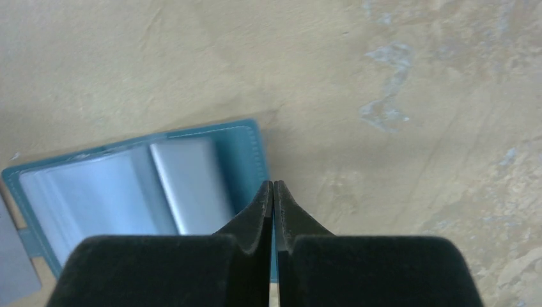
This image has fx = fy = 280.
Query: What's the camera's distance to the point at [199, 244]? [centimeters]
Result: The point at [199, 244] sits 3.3 cm from the camera.
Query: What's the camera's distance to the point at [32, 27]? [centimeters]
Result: The point at [32, 27] sits 15.0 cm from the camera.
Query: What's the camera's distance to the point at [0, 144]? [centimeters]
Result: The point at [0, 144] sits 16.2 cm from the camera.
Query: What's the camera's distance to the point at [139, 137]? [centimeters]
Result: The point at [139, 137] sits 17.2 cm from the camera.
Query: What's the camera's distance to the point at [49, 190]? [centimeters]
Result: The point at [49, 190] sits 16.8 cm from the camera.
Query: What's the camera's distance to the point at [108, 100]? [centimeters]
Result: The point at [108, 100] sits 16.4 cm from the camera.
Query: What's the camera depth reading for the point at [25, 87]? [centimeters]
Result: The z-distance from the camera to the point at [25, 87] is 15.6 cm.
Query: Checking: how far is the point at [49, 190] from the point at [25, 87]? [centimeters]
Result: The Euclidean distance from the point at [49, 190] to the point at [25, 87] measures 6.1 cm.
